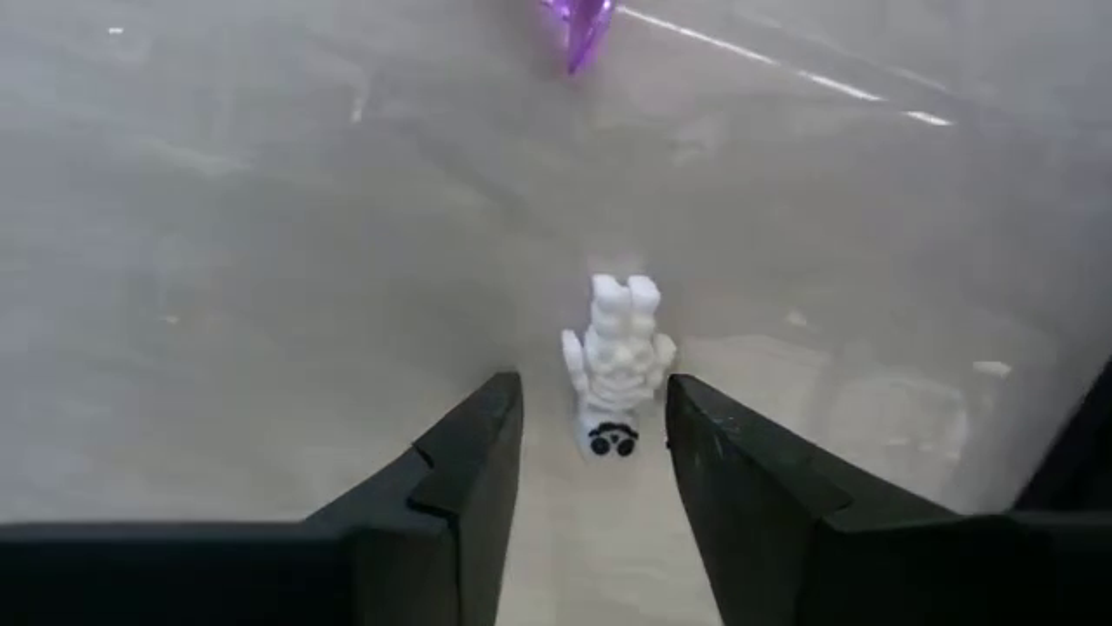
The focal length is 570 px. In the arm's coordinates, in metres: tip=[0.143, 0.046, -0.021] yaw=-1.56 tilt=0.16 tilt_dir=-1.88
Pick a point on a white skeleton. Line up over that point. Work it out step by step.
White skeleton: pixel (619, 362)
Going straight down, the gripper lands at: (606, 406)
Error right in the picture ≈ -0.001 m
Error up in the picture ≈ 0.015 m
Picture right, in the arm's axes = (cos(yaw), sin(yaw)) = (cos(-1.56), sin(-1.56)) = (0.011, -1.000)
Picture up, in the arm's axes = (-sin(yaw), cos(yaw)) = (1.000, 0.011)
Move = error right * picture right + error up * picture up = -0.001 * (0.011, -1.000) + 0.015 * (1.000, 0.011) = (0.015, 0.001) m
Target = tip + move = (0.143, 0.046) + (0.015, 0.001) = (0.158, 0.047) m
Length of the move = sqrt(0.015^2 + 0.001^2) = 0.015 m
Lined up before the move (within 0.02 m)? 0.015 < 0.02, so yes
